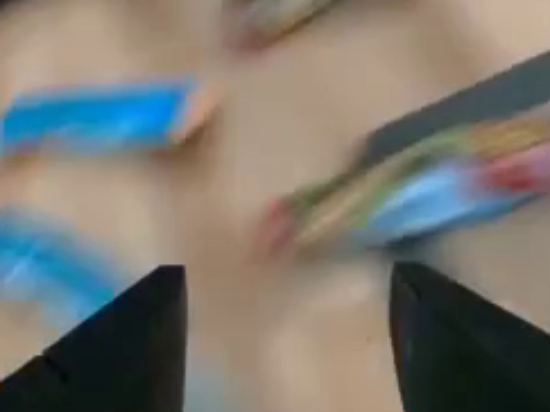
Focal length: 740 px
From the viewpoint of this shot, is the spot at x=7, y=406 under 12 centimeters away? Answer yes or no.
Yes
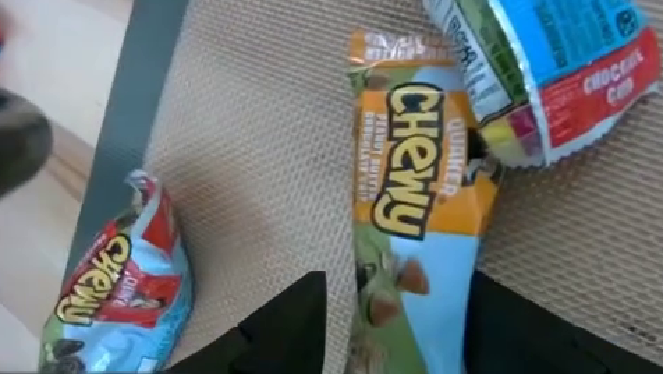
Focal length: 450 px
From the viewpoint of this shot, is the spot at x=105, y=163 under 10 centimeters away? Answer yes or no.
No
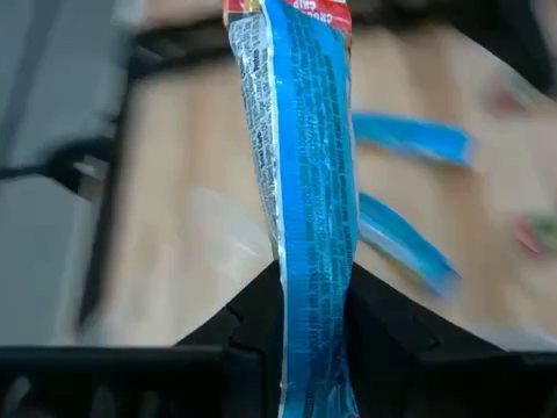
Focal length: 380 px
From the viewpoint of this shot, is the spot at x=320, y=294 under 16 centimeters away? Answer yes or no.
Yes
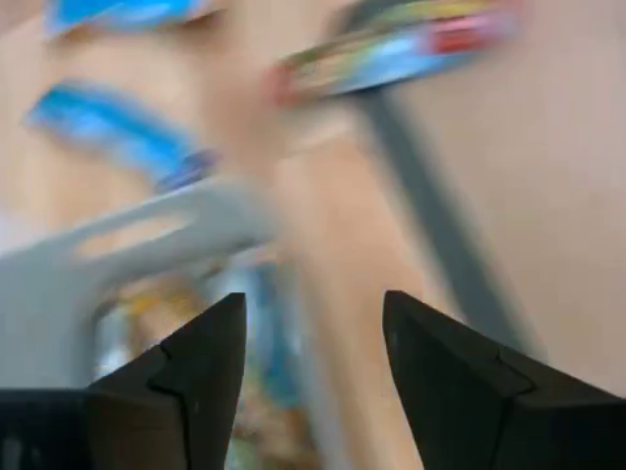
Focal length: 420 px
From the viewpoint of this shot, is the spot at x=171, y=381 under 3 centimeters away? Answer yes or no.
No
